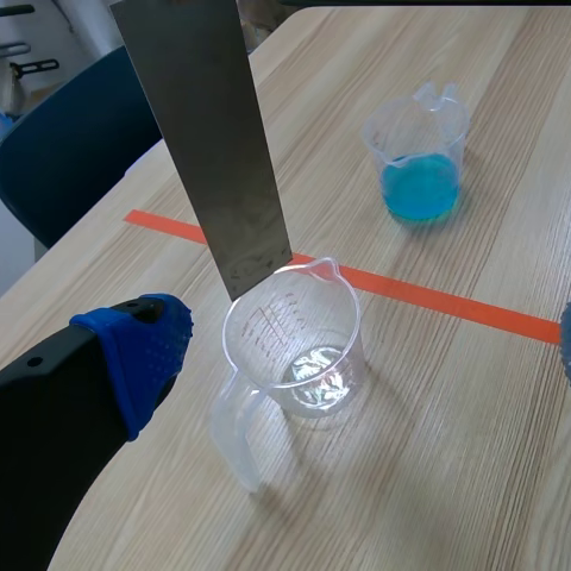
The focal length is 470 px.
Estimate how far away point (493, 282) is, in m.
0.396
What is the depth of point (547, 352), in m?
0.348
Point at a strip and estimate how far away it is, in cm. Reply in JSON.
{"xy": [527, 326], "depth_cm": 36.4}
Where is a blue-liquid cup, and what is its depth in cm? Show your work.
Pixel: (413, 136)
Endpoints: (406, 98), (444, 213)
Apparent size = sqrt((444 - 406)^2 + (213 - 98)^2) = 121 px
Actual size: about 11.5 cm
Depth = focal length * actual size / apparent size = 470 * 11.5 / 121 = 44.7 cm
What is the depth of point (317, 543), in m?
0.304
